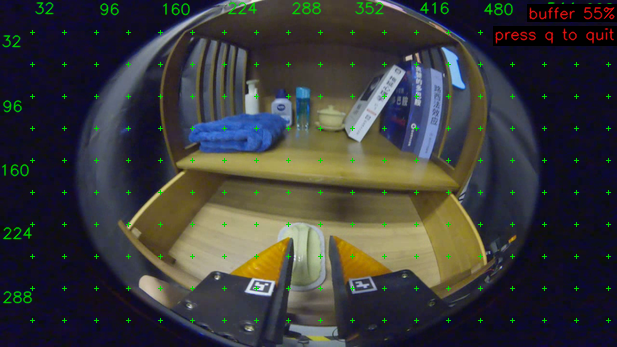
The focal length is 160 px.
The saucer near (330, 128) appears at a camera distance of 40.6 centimeters.
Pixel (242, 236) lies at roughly 23.9 centimeters from the camera.
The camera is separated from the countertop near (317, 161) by 24.5 centimeters.
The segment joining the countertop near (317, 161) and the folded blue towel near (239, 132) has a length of 14.8 centimeters.
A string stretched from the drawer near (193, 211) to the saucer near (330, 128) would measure 41.1 centimeters.
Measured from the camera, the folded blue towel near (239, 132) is 23.9 centimeters away.
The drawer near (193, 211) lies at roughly 25.8 centimeters from the camera.
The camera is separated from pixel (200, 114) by 25.4 centimeters.
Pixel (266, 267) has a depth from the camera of 8.9 centimeters.
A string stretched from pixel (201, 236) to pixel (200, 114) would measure 29.2 centimeters.
